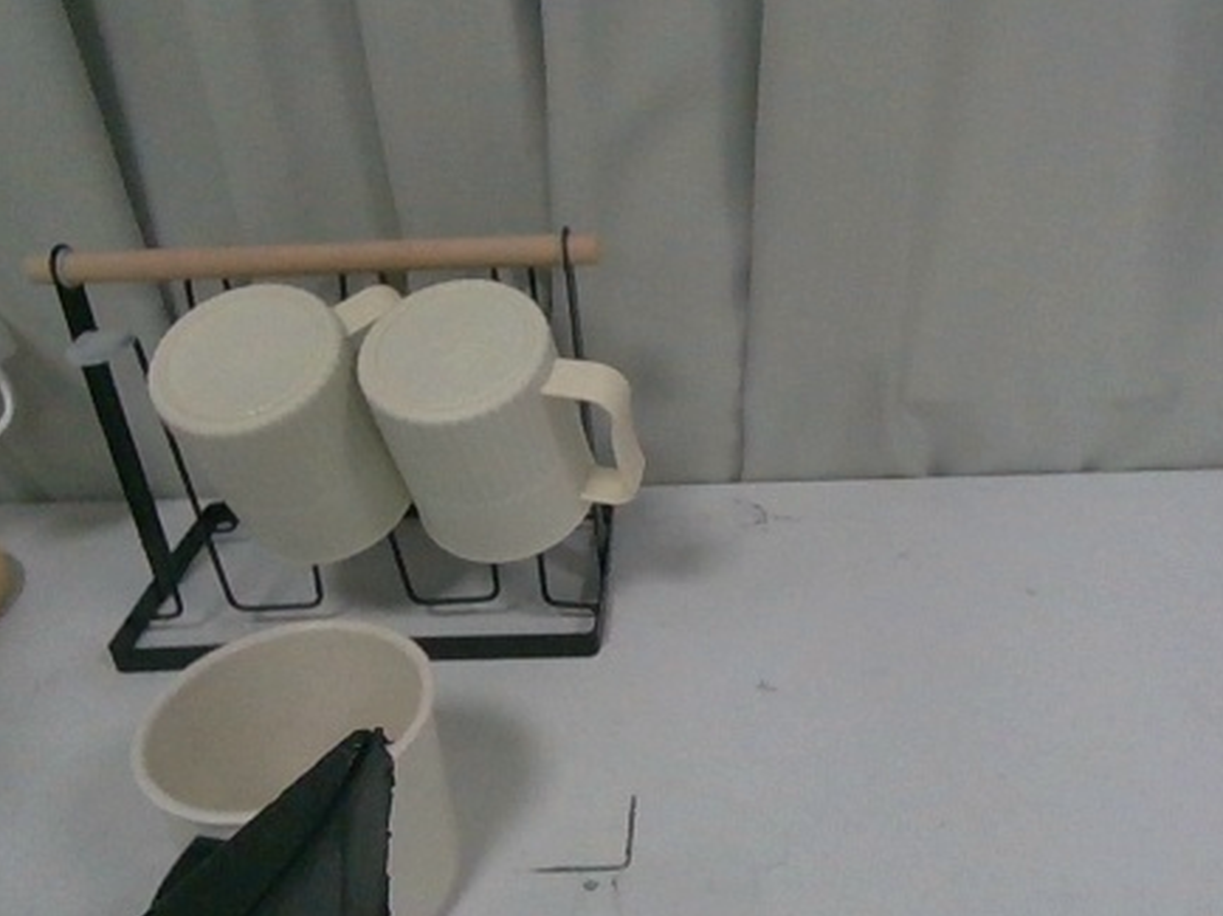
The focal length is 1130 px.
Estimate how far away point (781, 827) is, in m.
0.428
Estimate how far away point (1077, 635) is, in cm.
52.8
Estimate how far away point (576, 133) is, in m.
0.494
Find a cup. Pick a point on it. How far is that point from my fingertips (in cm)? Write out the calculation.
Where the fingertips would meet: at (799, 736), depth ≈ 10.0 cm
Cup: at (469, 387), depth ≈ 42.0 cm
Ahead = object depth − fingertip depth = 42.0 − 10.0 = 32.0 cm
Right of the fingertips ≈ -9.8 cm
Down from the fingertips ≈ -5.9 cm
Straight-line distance = √(ahead² + right² + down²) = √(32.0² + (-9.8)² + (-5.9)²) = 34.0 cm
